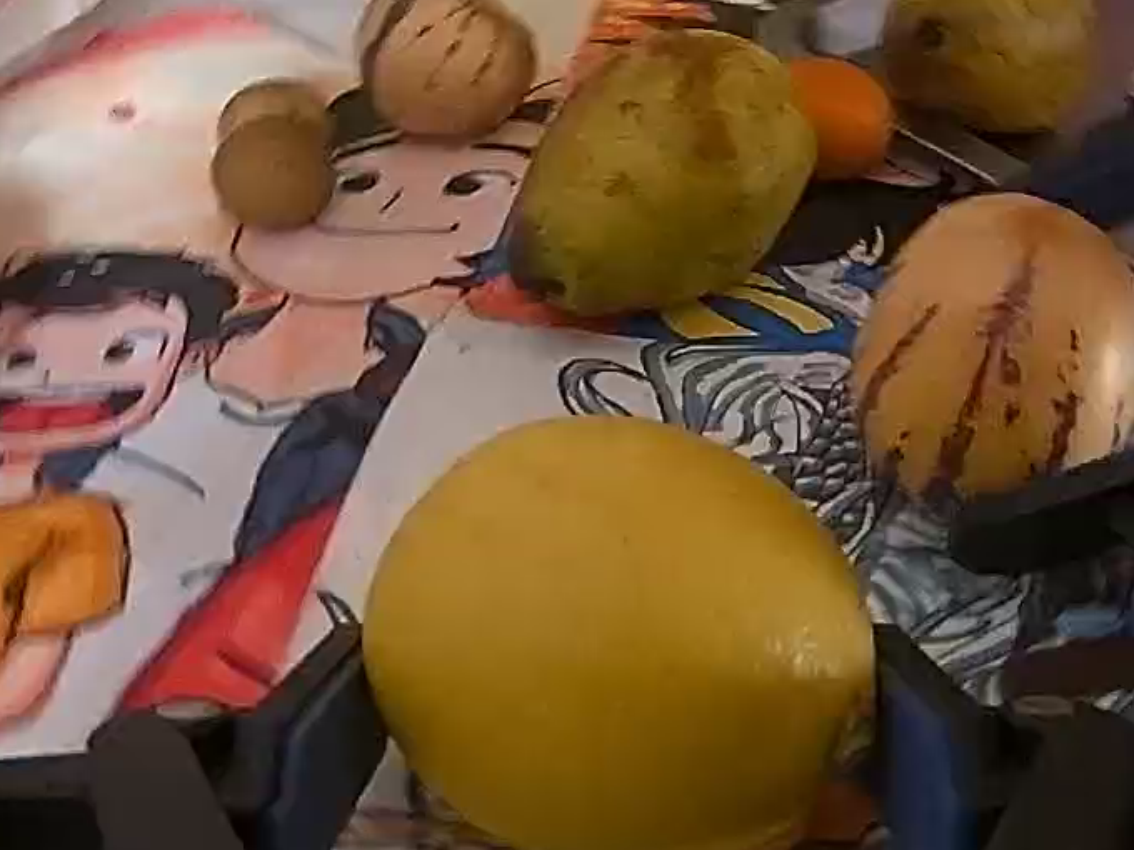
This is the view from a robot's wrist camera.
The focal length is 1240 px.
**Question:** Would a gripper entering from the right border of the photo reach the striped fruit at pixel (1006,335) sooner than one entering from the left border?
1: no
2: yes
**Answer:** 2

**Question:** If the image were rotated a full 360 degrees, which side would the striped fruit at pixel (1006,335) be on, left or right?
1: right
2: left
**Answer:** 1

